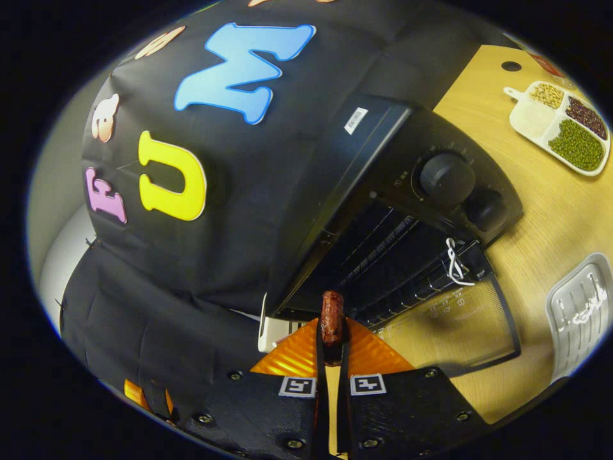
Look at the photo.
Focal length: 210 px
1. Compare the depth of the spot at pixel (198, 184) and the sausage @ (332, 317); which is closer to the camera?
The sausage @ (332, 317)
2. What is the distance between the camera and the electric oven @ (404, 191) in cm? Roughly is fine.
About 12 centimetres
3. Give me the range from the camera to the spot at pixel (321, 102). Report lengths in cm. Roughly is fine.
About 35 centimetres
4. The spot at pixel (270, 98) or the spot at pixel (278, 352), farther from camera?
The spot at pixel (270, 98)
5. how far is the electric oven @ (404, 191) from the sausage @ (332, 317) in real life
Report lengths in cm. Roughly is fine.
About 10 centimetres
